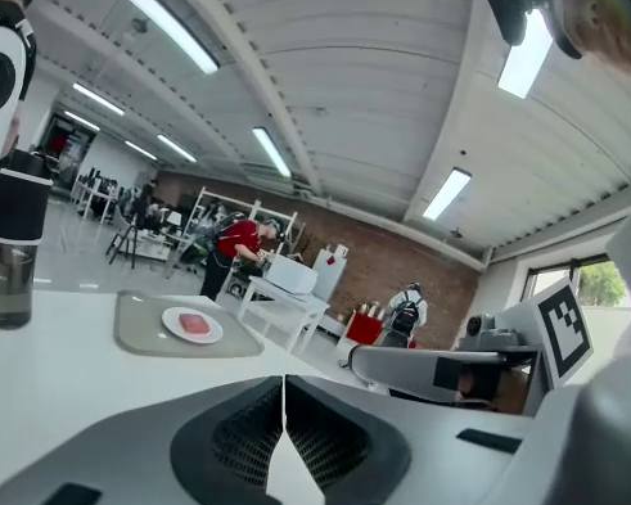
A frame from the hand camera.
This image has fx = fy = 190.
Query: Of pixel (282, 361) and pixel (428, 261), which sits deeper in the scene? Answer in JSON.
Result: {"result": "pixel (428, 261)"}
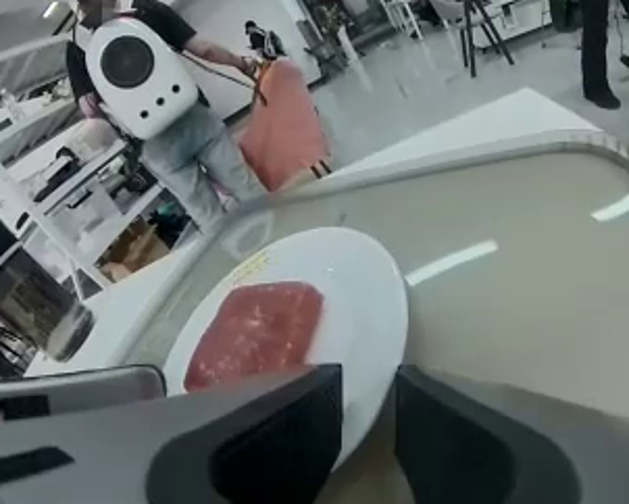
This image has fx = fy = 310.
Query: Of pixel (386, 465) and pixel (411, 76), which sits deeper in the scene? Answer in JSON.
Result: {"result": "pixel (411, 76)"}
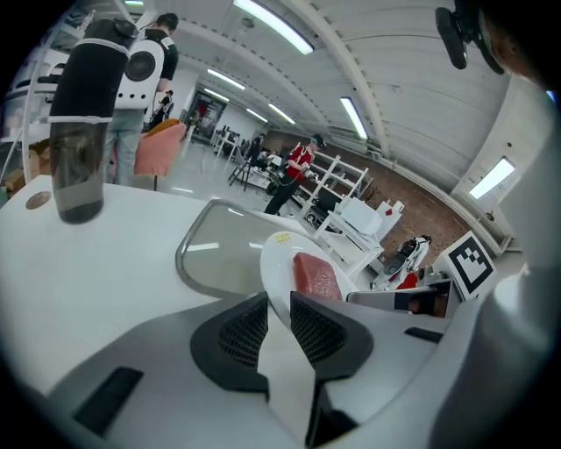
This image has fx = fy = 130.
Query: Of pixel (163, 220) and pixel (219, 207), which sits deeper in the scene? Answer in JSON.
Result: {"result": "pixel (219, 207)"}
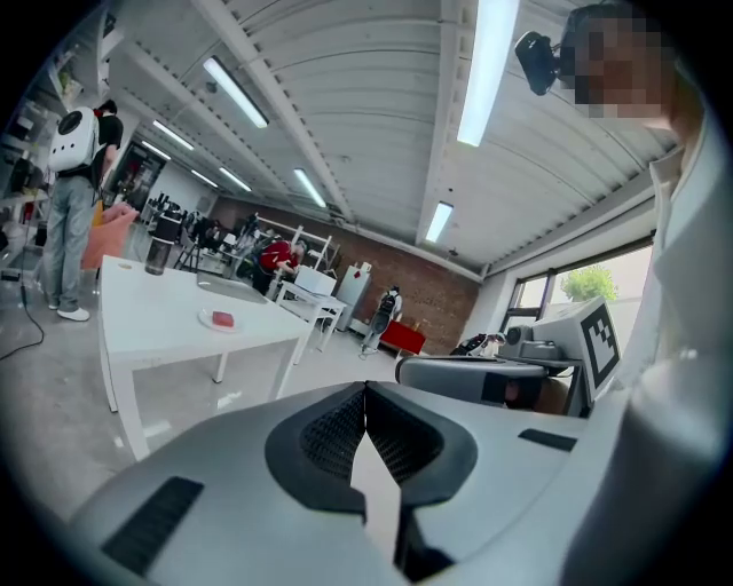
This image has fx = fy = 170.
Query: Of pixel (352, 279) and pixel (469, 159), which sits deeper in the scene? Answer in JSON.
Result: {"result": "pixel (352, 279)"}
